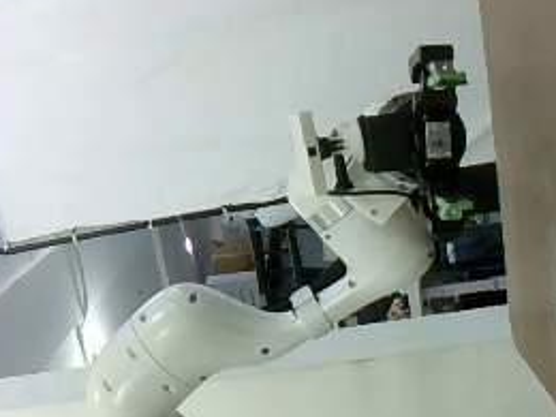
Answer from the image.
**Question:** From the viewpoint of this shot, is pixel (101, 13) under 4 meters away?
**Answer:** yes

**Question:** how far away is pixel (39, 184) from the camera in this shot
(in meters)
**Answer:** 2.449

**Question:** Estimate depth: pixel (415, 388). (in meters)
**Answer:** 1.825

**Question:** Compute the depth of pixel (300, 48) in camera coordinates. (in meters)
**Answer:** 2.347

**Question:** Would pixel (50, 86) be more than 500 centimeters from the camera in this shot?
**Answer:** no

